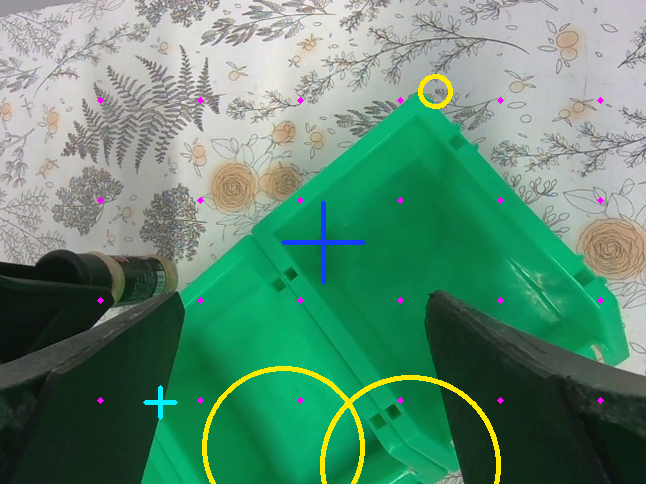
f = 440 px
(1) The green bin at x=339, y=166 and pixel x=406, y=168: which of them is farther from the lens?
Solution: pixel x=406, y=168
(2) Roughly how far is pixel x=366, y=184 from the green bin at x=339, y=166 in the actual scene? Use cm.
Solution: ~4.2 centimetres
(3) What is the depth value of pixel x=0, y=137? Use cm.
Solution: ~39.7 centimetres
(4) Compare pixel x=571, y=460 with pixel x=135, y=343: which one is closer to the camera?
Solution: pixel x=571, y=460
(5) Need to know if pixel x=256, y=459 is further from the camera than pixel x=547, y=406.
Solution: yes
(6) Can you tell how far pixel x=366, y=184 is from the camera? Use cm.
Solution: ~27.6 centimetres
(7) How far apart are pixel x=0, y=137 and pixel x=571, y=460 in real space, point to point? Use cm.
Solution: ~49.3 centimetres
